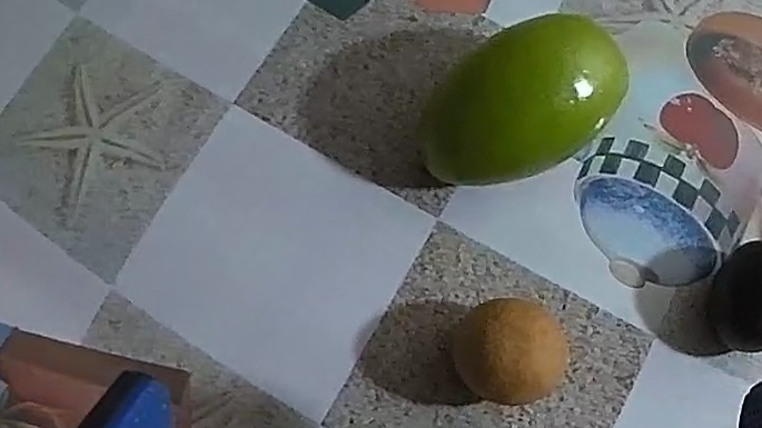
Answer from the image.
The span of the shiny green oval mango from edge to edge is 1.4 in.
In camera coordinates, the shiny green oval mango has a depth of 6.3 in.
